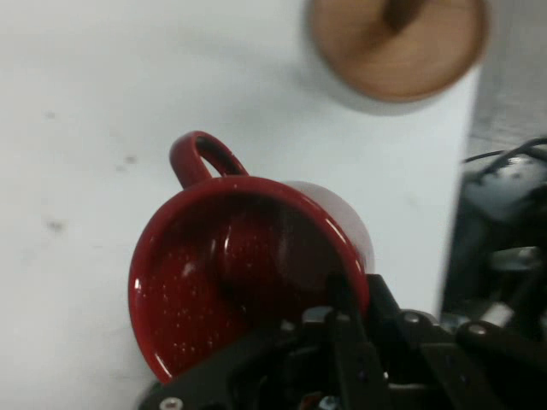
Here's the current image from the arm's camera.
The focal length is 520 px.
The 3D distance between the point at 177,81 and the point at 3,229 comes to 19.6 cm.
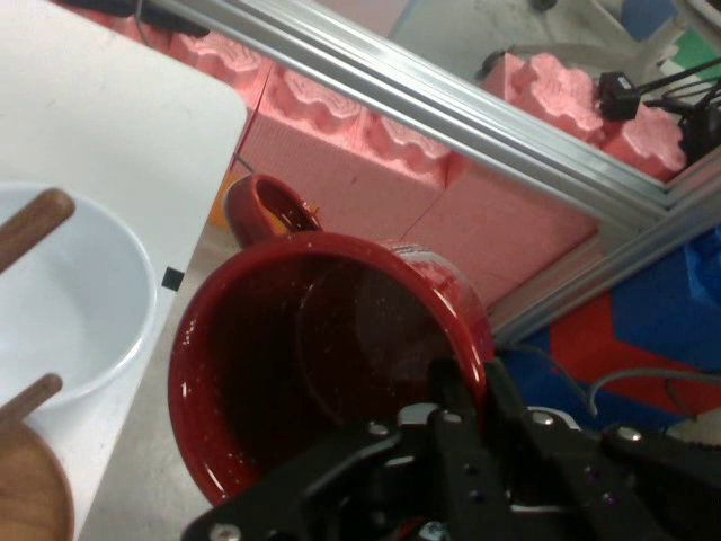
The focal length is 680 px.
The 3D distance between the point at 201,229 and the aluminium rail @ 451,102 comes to 41.9 cm.
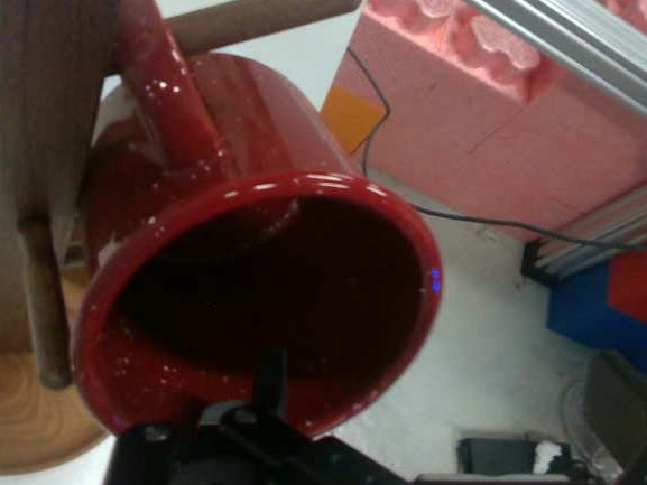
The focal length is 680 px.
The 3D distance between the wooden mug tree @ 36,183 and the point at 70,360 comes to 5.1 cm.
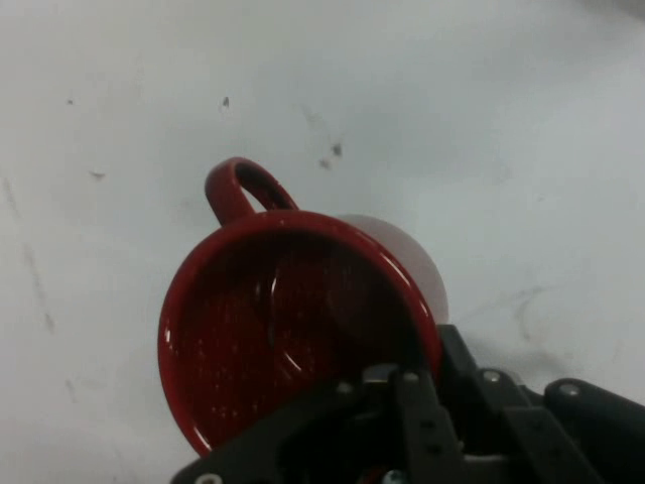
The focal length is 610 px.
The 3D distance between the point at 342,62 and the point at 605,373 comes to 23.9 cm.
